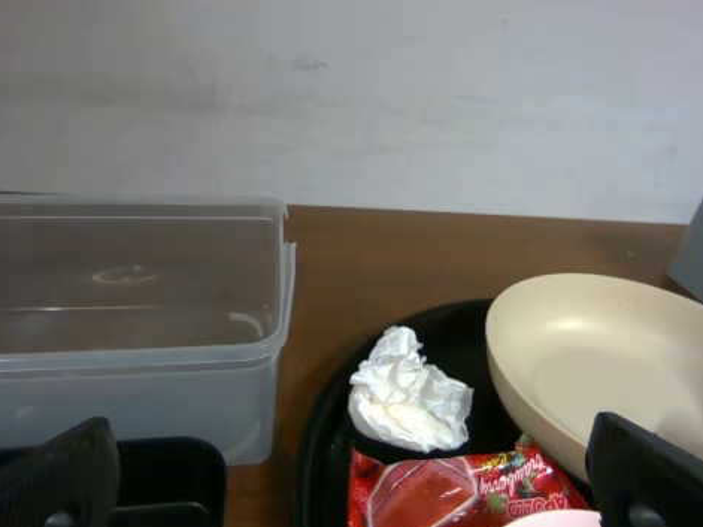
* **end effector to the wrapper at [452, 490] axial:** 0.10 m.
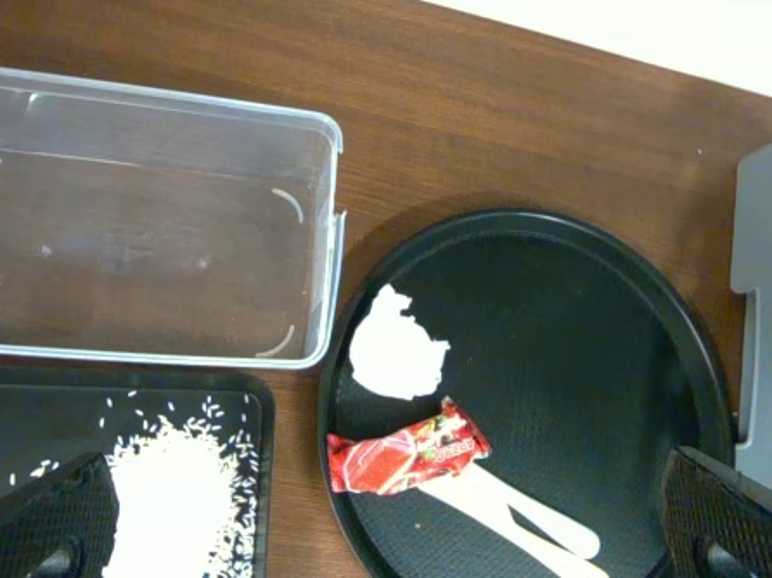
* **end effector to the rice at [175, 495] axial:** 0.22 m.
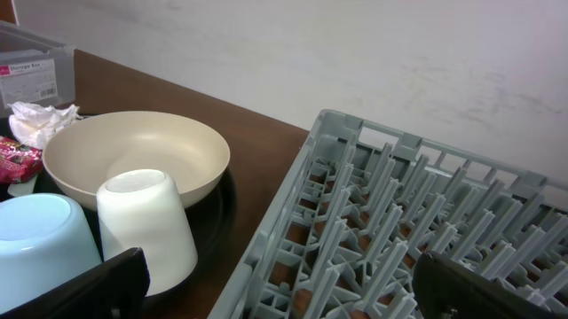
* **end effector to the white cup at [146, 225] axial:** 0.10 m.
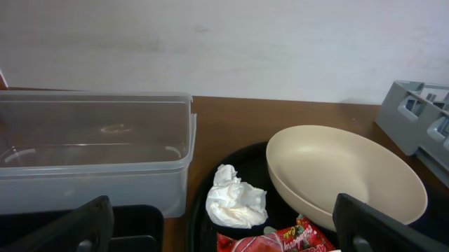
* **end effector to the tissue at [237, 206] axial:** 0.14 m.
